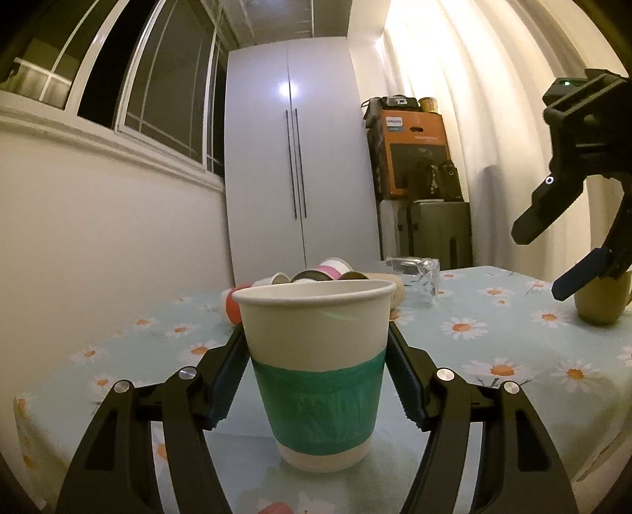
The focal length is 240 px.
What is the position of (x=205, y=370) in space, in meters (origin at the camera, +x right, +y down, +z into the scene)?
(-0.041, 0.039, 0.077)

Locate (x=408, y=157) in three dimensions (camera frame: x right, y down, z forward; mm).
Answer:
(515, -608, 1224)

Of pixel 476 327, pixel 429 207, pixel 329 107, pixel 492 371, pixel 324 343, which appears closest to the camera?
pixel 324 343

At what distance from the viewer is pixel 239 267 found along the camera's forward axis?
5.263 ft

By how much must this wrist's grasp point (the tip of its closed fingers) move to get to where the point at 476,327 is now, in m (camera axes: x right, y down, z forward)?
(0.184, 0.037, 0.103)

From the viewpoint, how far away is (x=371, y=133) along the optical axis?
56.80 inches

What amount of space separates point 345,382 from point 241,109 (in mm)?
1881

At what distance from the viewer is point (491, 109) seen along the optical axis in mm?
694

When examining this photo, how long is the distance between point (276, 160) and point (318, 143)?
304 mm

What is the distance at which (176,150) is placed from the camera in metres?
1.005

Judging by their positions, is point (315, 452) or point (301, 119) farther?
point (301, 119)

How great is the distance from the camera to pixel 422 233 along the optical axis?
42.19 inches

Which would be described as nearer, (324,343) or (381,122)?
(324,343)

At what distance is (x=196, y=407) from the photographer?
61 mm

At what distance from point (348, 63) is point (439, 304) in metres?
1.912

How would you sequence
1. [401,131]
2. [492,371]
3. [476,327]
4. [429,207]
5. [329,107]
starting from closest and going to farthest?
[492,371] < [476,327] < [429,207] < [401,131] < [329,107]

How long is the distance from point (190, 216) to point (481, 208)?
4.673 ft

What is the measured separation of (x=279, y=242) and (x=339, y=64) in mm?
1446

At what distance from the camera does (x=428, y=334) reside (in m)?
0.243

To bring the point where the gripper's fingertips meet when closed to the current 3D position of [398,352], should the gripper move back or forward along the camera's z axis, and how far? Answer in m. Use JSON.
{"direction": "back", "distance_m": 0.039}

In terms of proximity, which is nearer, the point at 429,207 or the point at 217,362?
the point at 217,362

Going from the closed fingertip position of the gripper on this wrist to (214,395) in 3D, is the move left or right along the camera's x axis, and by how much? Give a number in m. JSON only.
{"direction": "left", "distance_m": 0.034}

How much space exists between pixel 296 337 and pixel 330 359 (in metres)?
0.014

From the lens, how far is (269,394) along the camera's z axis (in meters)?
0.089

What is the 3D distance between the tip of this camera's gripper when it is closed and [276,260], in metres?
1.493

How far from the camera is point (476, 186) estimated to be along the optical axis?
94.2 centimetres

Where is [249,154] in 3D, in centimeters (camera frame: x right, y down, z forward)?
(-45.9, -75.5, 149.9)
